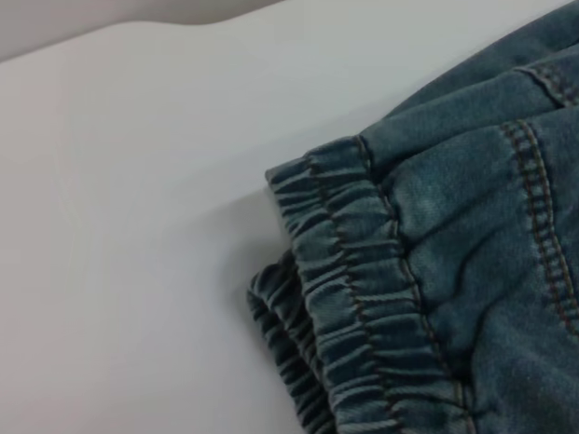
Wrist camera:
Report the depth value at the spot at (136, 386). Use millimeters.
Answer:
213 mm
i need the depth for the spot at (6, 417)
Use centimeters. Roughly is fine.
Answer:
21 cm
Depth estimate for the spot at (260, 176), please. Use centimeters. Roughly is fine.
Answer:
25 cm
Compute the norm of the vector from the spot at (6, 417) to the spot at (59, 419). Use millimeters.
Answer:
20 mm
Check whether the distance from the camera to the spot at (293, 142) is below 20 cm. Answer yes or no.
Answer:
no
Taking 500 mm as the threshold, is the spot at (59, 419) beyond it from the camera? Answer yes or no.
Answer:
no
